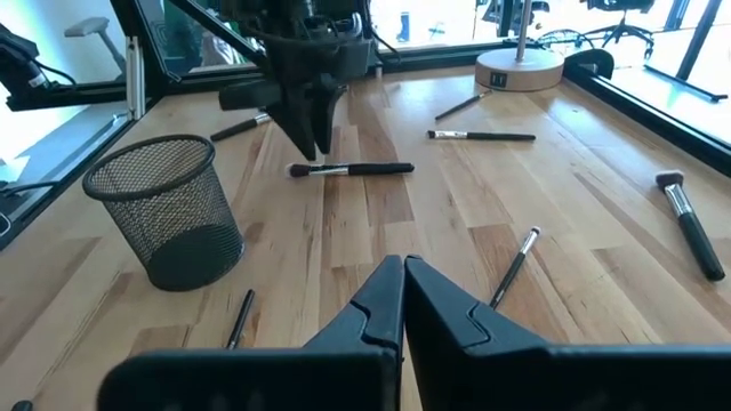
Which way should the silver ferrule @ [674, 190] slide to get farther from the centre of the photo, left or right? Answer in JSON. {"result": "right"}
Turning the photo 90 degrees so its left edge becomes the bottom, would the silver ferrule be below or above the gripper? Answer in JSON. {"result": "above"}
